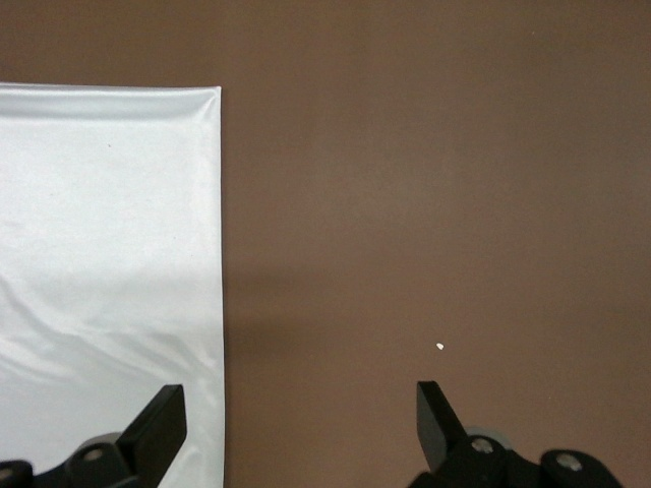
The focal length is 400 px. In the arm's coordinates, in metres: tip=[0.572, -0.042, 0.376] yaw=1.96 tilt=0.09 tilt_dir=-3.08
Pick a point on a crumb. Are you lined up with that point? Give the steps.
Crumb: at (439, 346)
Spot straight below the gripper: (310, 280)
Offset right in the image ≈ 0.182 m
Offset up in the image ≈ -0.099 m
Image right, in the arm's axes = (cos(yaw), sin(yaw)) = (cos(1.96), sin(1.96)) = (-0.379, 0.925)
Image up, in the arm's axes = (-sin(yaw), cos(yaw)) = (-0.925, -0.379)
Move = offset right · image right + offset up · image up = 0.182 · (-0.379, 0.925) + (-0.099) · (-0.925, -0.379) = (0.023, 0.206) m
Target = tip + move = (0.572, -0.042) + (0.023, 0.206) = (0.595, 0.164) m
Distance to move = √(0.023² + 0.206²) = 0.207 m
Lined up (within 0.02 m)? 0.207 ≥ 0.02, so no
